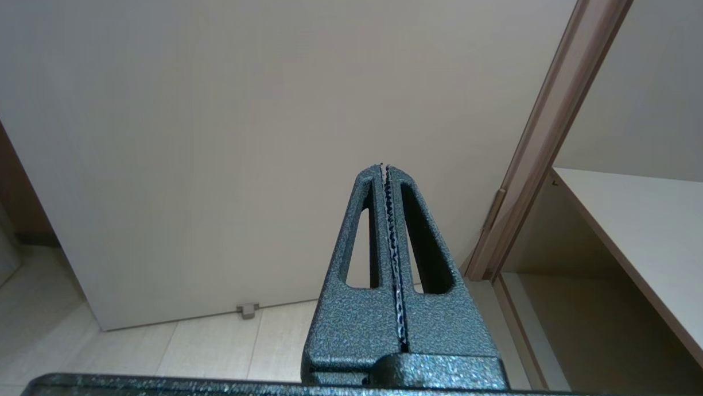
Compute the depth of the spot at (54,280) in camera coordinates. 90 centimetres
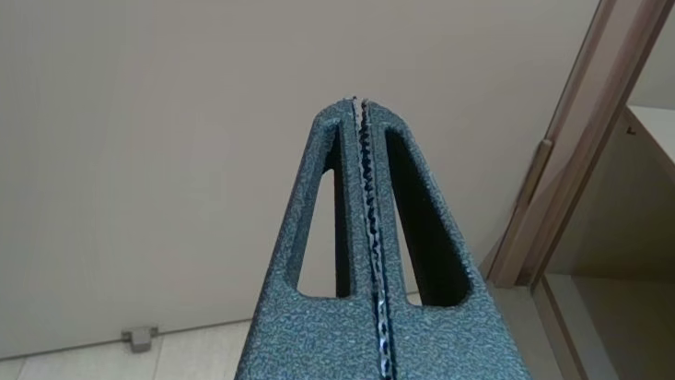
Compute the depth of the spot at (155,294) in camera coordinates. 82 centimetres
